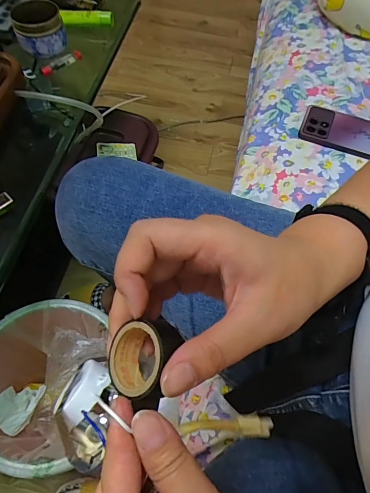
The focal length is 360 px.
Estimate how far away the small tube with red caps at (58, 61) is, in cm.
66.3
